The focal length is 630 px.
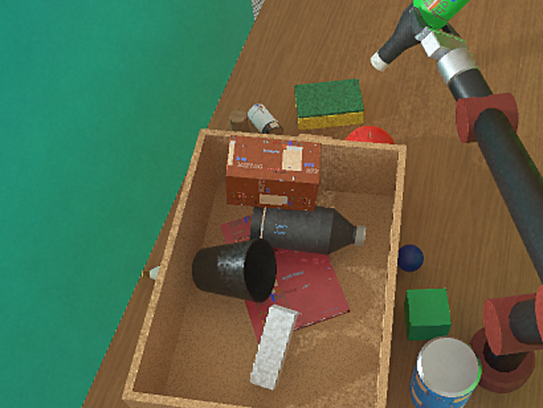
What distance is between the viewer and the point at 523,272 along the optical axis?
0.888 metres

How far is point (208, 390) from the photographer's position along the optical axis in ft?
2.753

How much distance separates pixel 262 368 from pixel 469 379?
26.0cm

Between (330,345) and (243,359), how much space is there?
0.121 metres

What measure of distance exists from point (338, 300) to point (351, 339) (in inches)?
2.32

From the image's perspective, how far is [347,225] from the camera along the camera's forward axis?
2.912ft

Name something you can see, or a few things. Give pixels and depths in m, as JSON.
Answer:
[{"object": "ball", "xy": [409, 258], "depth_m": 0.877}, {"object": "battery", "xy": [264, 121], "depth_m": 1.047}, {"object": "block", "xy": [427, 314], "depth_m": 0.813}]

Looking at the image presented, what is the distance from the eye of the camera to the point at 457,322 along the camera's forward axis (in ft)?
2.813

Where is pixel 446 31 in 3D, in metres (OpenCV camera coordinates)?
(0.274, -0.269, 0.981)

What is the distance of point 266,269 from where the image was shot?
901 millimetres

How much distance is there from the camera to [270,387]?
0.805 metres

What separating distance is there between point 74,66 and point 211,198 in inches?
16.62

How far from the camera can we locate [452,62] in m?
0.908

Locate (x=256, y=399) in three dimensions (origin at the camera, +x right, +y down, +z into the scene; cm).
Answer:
(-2.0, 25.8, 82.6)

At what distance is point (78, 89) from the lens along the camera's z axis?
4.027ft
